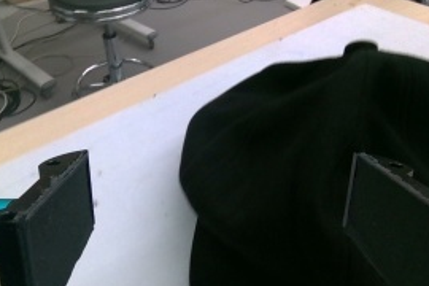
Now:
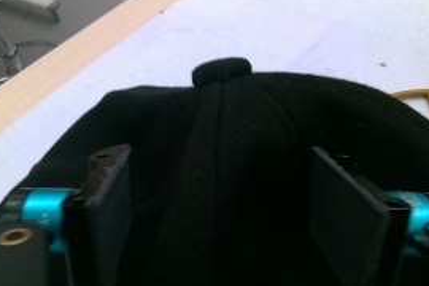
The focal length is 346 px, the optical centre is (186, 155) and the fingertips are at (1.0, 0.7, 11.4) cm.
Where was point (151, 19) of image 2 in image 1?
[272, 43]
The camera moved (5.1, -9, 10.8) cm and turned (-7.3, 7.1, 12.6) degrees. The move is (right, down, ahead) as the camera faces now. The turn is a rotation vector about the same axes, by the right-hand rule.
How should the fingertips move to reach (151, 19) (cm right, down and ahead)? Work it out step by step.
Match in image 1: (272, 43)
Lens distortion: small
With the camera's turn undone = (272, 43) rotated by (7.3, -7.1, -12.6) degrees = (199, -17)
Shift in x = 199 - 151 = 48 px
Pixels from centre = 199 - 186 = 13 px
Depth = (focal length * move right - pixels from centre * move ahead) / shift = (346 * 5.1 - 13 * 10.8) / 48 = (1764.6 - 140.4) / 48 = 1624.2 / 48 = 33.8 cm
Right of the camera = (x - centre x) * depth / focal length = (151 - 186) * 33.8 / 346 = -3.4 cm
Down from the camera = (y - centre y) * depth / focal length = (19 - 155) * 33.8 / 346 = -13.3 cm
From the fingertips = (right, down, depth) - fingertips = (-3.4, -13.3, 33.8) - (1.0, 0.7, 11.4) = (-4.4, -14.0, 22.4) cm
Would the fingertips close on that exact spot? no
